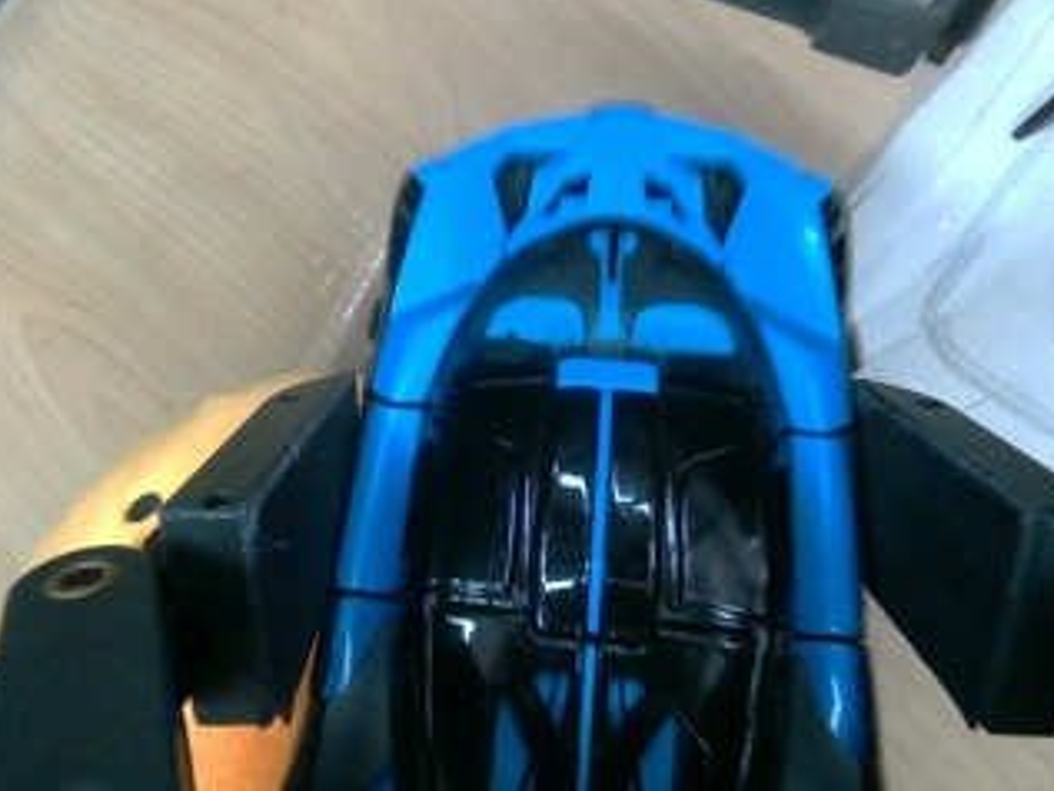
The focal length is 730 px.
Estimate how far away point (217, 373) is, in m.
0.219
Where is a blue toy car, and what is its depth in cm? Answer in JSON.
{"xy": [596, 636], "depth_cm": 7.9}
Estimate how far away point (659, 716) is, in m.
0.077
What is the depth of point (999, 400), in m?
0.210
